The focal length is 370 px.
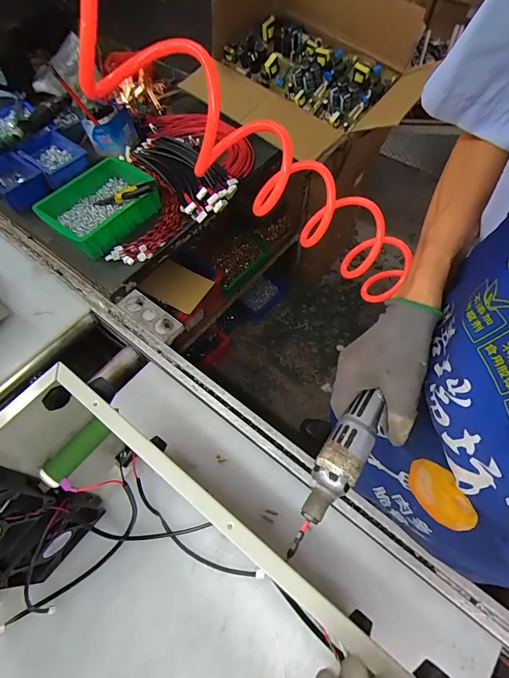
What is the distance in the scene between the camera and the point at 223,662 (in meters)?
0.500

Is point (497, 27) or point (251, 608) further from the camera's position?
point (251, 608)

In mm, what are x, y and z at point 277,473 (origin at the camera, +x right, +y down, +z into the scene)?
(39, 229, 621)

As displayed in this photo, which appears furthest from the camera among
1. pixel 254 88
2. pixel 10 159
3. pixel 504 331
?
pixel 254 88

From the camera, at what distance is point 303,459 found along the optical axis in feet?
2.064

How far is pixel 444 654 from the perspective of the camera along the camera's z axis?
1.637 feet

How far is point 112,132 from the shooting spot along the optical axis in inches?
36.37

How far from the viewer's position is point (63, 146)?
94.3cm

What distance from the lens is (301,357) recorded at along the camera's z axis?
152.8 centimetres

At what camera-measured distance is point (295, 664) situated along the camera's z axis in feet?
1.624

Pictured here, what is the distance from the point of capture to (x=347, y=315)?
1.599m

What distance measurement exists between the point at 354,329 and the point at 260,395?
52.5 cm

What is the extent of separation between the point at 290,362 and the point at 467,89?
123.9cm

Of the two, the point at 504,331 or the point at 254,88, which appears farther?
the point at 254,88

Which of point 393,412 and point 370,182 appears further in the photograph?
point 370,182

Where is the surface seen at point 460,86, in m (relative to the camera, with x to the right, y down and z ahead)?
(0.179, -0.219, 0.318)

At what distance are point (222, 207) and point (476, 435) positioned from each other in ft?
2.405

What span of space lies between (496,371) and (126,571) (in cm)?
55.4

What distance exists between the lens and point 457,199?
0.368 m

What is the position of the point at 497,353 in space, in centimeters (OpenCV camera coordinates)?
(18.2, 1.1, 27.5)

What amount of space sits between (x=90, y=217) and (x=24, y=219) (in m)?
0.164

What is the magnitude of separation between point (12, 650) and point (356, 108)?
135.8 cm

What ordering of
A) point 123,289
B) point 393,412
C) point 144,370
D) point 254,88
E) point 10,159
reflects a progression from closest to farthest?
point 393,412 < point 144,370 < point 123,289 < point 10,159 < point 254,88
